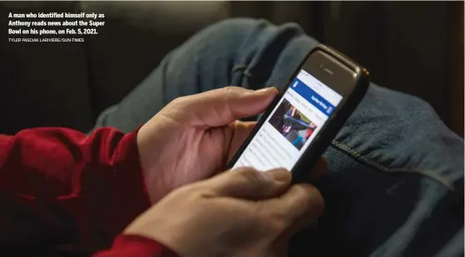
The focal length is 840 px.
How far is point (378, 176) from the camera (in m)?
0.64
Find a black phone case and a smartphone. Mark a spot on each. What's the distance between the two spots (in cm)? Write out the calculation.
Black phone case: pixel (328, 126), depth ≈ 61.9 cm
Smartphone: pixel (304, 115), depth ≈ 64.8 cm
Gap in the image plane ≈ 1.7 cm
Depth gap = 64.8 - 61.9 = 2.9 cm
Total distance = √(gap in the image plane² + depth gap²) = √(1.7² + 2.9²) = 3.4 cm
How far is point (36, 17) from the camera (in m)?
0.80
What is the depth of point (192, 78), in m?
0.81
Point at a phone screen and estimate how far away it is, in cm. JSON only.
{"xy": [291, 125], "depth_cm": 65.7}
